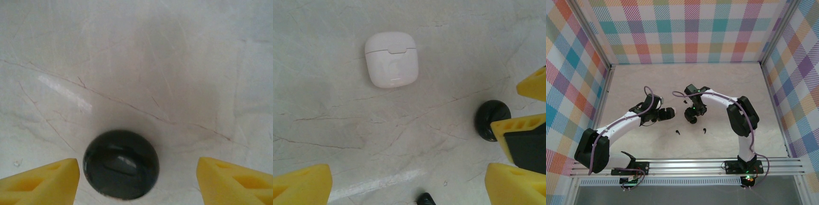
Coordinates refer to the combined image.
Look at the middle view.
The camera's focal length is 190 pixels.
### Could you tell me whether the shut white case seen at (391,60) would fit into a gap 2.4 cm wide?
no

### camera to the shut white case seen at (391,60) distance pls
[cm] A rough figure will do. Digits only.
15

